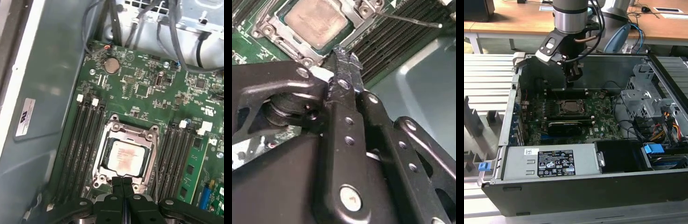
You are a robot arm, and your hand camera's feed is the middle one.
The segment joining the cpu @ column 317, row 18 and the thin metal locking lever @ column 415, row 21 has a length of 8.3 centimetres.
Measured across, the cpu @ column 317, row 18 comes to 4.3 centimetres.
